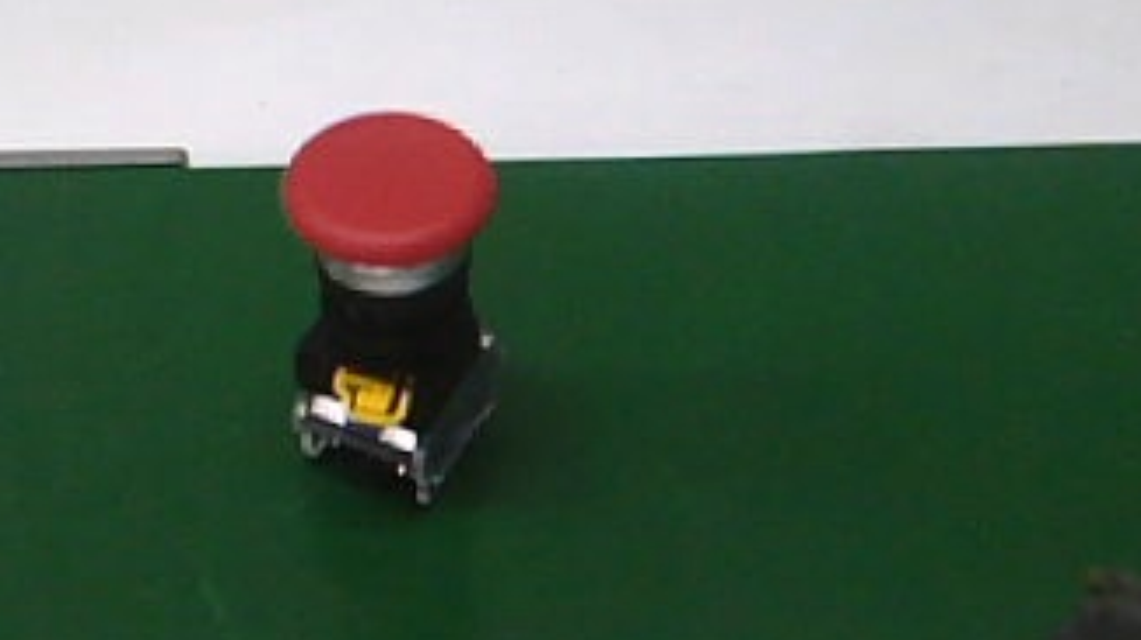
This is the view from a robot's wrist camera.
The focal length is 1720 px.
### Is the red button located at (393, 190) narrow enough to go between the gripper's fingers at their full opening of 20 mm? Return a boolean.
false

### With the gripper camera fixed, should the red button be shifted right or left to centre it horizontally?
right

